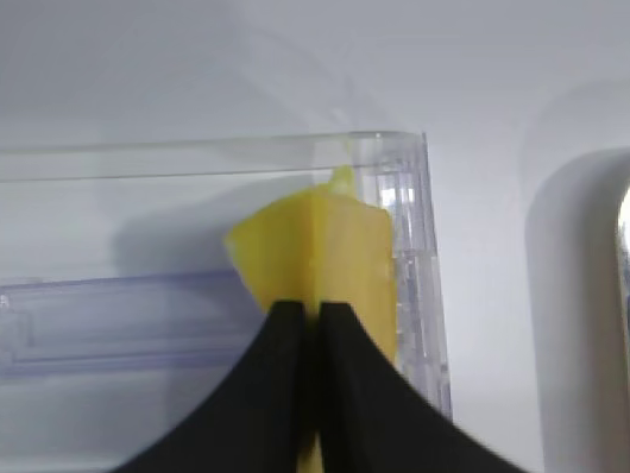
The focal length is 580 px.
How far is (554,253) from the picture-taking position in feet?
0.663

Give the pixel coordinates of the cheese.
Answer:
(327, 244)

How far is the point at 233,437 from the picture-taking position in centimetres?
7.1

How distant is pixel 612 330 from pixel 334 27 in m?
0.142

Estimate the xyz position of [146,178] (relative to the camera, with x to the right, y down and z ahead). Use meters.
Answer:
(-0.063, -0.022, 0.217)

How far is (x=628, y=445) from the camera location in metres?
0.201

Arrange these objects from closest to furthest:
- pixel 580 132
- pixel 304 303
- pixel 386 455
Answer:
pixel 386 455 < pixel 304 303 < pixel 580 132

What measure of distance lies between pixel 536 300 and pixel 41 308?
0.593 ft

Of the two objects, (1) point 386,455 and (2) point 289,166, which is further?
(2) point 289,166

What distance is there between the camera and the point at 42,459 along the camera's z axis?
0.223 m

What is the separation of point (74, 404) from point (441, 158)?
163mm

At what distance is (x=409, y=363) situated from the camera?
0.206 m

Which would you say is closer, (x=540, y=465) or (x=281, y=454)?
(x=281, y=454)

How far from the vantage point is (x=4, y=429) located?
0.225 m

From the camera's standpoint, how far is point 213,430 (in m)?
0.072

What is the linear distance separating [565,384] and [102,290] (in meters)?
0.168

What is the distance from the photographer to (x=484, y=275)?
20.5cm

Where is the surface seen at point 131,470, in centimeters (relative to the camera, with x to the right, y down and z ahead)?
(-1.9, 2.5, 6.3)
